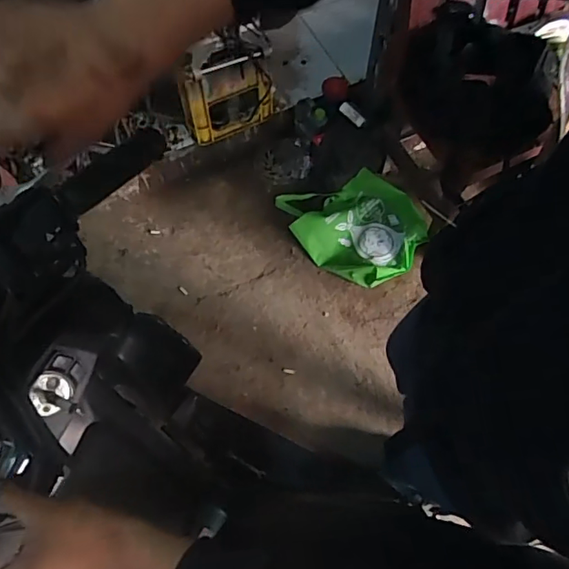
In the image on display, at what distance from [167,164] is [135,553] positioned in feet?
4.795

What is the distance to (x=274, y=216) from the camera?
5.565 ft

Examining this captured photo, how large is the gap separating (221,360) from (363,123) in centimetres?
85.3

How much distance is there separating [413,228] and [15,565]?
1390mm

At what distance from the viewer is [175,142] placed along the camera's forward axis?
1.650 metres

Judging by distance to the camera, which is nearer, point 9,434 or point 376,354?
point 9,434

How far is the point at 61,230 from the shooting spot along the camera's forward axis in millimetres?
456

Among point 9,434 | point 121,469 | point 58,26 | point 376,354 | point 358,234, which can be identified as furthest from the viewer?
point 358,234

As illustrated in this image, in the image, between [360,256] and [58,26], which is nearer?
[58,26]

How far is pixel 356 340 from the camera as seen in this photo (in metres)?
1.492

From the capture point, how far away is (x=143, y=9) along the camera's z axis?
12.68 inches

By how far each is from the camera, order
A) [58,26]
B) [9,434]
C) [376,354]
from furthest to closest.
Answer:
[376,354]
[9,434]
[58,26]

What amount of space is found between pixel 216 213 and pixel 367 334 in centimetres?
64.0

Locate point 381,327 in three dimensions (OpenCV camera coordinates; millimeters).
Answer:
(286, 126, 1502)

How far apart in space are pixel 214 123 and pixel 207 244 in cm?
39.2

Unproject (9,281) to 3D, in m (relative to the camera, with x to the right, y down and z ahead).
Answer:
(-0.236, -0.002, 0.438)

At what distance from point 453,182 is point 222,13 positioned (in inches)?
46.19

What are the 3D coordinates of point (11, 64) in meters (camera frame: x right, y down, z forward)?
(-0.158, -0.128, 0.297)

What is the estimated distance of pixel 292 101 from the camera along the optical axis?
1.841 m

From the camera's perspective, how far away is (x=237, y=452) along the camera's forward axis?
1.091m

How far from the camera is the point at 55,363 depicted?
0.623m

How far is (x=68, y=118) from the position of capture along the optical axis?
31.9 cm

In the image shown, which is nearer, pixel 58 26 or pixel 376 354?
pixel 58 26
